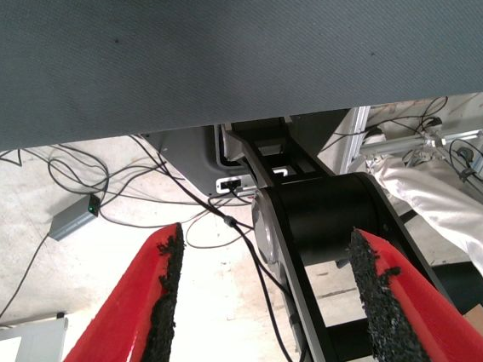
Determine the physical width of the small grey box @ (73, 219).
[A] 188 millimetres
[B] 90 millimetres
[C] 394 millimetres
B
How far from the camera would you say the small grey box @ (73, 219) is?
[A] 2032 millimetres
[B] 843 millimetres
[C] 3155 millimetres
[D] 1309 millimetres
D
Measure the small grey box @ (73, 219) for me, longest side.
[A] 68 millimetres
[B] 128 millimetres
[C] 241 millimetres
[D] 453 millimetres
C
